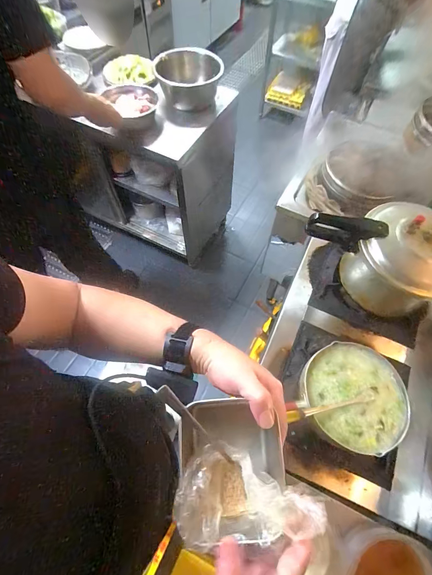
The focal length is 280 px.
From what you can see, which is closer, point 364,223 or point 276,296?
point 364,223

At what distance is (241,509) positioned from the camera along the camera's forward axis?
29.2 cm

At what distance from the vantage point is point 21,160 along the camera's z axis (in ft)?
4.588

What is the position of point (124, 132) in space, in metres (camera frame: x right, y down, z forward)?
(-0.311, -0.528, 1.019)

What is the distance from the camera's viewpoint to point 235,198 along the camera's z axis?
1.814m

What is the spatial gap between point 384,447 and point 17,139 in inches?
67.77

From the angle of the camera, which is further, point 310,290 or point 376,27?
point 376,27

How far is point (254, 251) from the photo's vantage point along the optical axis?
1664mm

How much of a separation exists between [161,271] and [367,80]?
55.94 inches

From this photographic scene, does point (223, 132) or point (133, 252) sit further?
point (133, 252)

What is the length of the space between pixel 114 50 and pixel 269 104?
121.1 cm

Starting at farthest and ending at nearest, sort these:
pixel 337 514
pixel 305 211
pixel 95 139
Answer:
pixel 95 139 → pixel 305 211 → pixel 337 514

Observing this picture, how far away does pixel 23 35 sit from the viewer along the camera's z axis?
22.26 inches

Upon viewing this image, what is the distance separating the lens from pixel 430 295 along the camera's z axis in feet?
1.896

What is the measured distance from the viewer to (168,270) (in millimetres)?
1769

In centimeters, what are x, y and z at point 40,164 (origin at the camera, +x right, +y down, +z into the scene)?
(-82.8, -57.6, 140.1)

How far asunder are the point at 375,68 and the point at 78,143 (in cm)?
135.0

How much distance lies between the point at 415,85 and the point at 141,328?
4.356ft

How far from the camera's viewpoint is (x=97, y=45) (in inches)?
45.99

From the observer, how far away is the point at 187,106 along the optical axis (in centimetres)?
110.3

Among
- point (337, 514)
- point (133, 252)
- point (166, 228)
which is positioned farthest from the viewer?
point (133, 252)

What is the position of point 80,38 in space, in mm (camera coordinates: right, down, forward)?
(-536, -983, 1216)

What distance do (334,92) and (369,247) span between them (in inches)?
45.76
